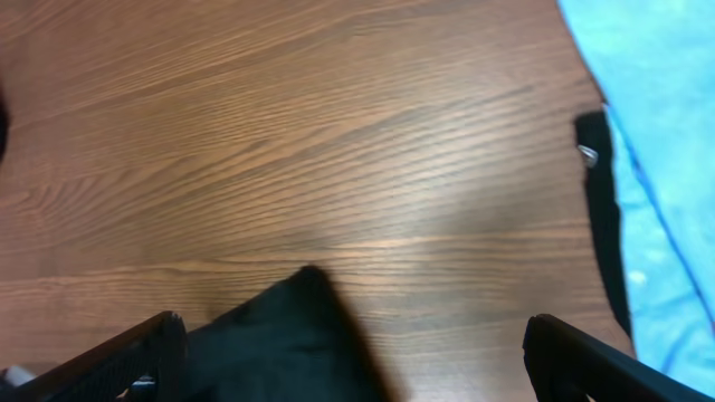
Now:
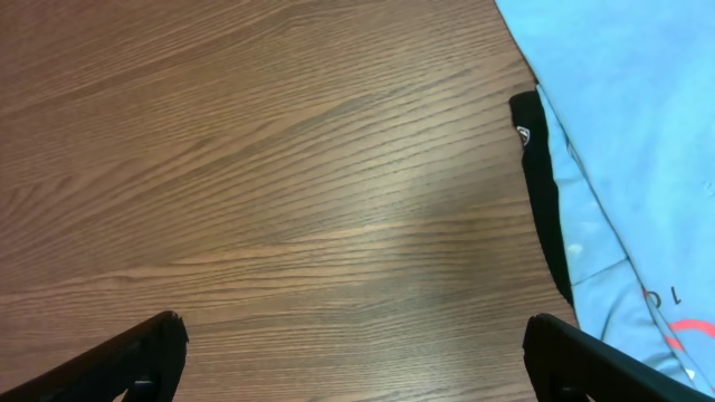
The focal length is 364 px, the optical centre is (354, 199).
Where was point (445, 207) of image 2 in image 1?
[497, 224]
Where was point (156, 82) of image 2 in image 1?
[218, 84]
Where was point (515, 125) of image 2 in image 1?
[578, 145]
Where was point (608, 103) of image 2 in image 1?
[684, 127]
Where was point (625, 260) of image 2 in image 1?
[693, 294]
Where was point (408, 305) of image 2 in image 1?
[452, 321]
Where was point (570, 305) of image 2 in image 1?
[628, 336]
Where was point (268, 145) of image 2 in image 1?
[321, 151]
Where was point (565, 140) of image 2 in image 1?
[633, 163]
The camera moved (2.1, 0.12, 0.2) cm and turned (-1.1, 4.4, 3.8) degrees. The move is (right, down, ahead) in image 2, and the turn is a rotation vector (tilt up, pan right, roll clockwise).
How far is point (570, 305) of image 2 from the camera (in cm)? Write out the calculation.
Same point in image 1: (628, 336)
Lens distortion: small
Corrected for the turn = (628, 336) rotated by (1.1, -4.4, -3.8) degrees = (593, 305)
Shift in x = 593 - 570 = 23 px
Pixels from centre = 593 - 354 = 239 px
Depth = (focal length * move right - pixels from centre * move ahead) / shift = (364 * 2.1 - 239 * 0.2) / 23 = (764.4 - 47.8) / 23 = 716.6 / 23 = 31.2 cm
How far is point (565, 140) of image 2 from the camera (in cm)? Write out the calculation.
Same point in image 1: (633, 163)
Lens distortion: small
Corrected for the turn = (633, 163) rotated by (1.1, -4.4, -3.8) degrees = (589, 141)
Shift in x = 589 - 565 = 24 px
Pixels from centre = 589 - 354 = 235 px
Depth = (focal length * move right - pixels from centre * move ahead) / shift = (364 * 2.1 - 235 * 0.2) / 24 = (764.4 - 47) / 24 = 717.4 / 24 = 29.9 cm
